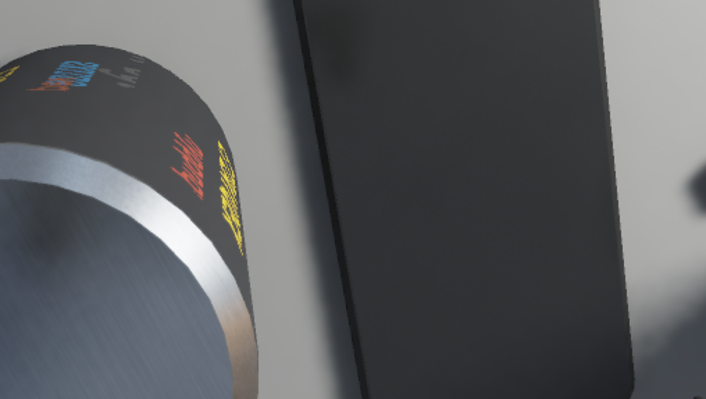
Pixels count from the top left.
Q: From where this photo was taken, how far away is the phone near 466,145 (cm)?
A: ~25.3cm
Q: From where this photo was taken, how far away is the can near 38,288 (cm)?
A: ~14.3cm
Q: From where this photo was taken, how far away is the surface at 317,67 (cm)?
A: ~24.3cm
Q: From where this photo was taken, how far away is the surface at 96,189 (cm)?
A: ~14.1cm
Q: From where this photo was taken, how far away is the surface at 211,182 (cm)?
A: ~18.1cm
